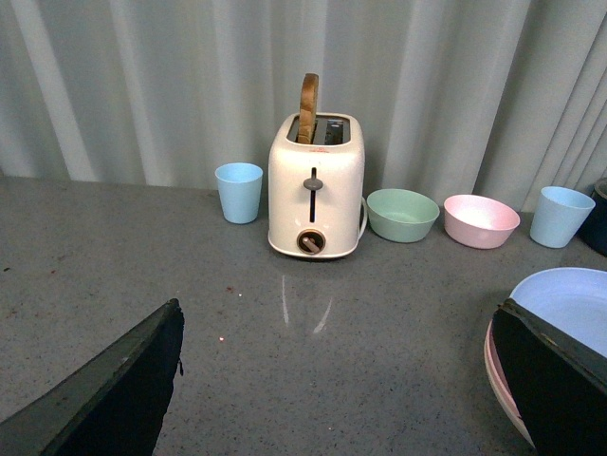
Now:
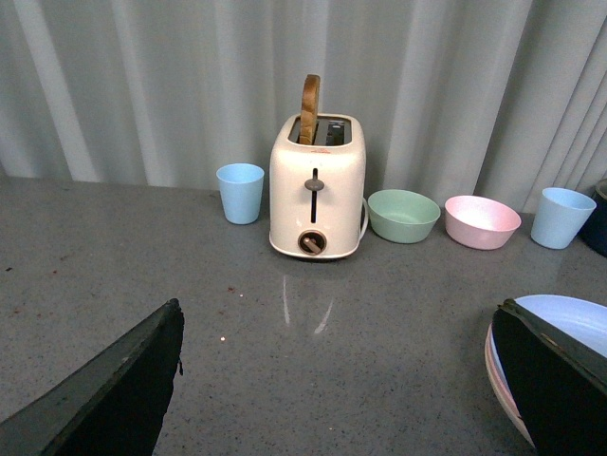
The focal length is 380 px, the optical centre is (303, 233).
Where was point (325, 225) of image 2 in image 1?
[324, 224]
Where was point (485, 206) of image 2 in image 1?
[484, 205]
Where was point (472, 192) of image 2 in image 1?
[471, 191]
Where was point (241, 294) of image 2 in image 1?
[240, 294]
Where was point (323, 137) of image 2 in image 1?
[322, 136]
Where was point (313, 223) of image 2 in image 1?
[312, 223]
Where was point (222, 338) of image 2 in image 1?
[221, 338]
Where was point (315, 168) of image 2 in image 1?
[314, 167]
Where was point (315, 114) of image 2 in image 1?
[314, 113]
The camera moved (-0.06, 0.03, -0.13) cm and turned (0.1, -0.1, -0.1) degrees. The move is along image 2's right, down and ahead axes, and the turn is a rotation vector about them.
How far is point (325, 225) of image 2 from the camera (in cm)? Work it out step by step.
In image 1: (324, 224)
Lens distortion: small
With the camera's turn undone = (324, 224) rotated by (-0.1, 0.1, 0.1) degrees = (325, 225)
Disparity in x = 325 - 325 = 0 px, too small to triangulate
Depth ≈ 51.3 cm
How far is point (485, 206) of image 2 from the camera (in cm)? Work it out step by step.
In image 1: (484, 205)
Lens distortion: small
With the camera's turn undone = (484, 205) rotated by (-0.1, 0.1, 0.1) degrees = (485, 206)
Disparity in x = 485 - 485 = 0 px, too small to triangulate
Depth ≈ 67.8 cm
